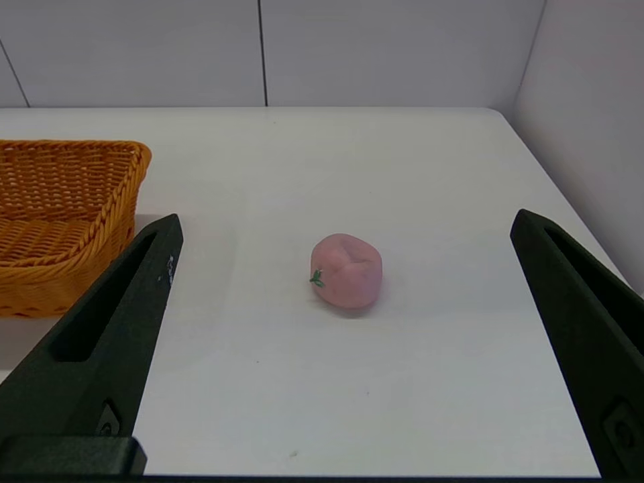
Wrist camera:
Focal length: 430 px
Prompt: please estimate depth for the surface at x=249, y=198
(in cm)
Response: 45.9 cm

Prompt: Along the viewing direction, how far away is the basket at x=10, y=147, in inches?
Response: 15.6 in

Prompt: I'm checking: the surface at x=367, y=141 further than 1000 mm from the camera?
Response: no

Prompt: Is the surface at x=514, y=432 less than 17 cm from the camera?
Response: no

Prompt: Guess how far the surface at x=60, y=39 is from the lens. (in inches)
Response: 23.5 in

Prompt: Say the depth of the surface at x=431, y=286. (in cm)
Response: 35.6 cm

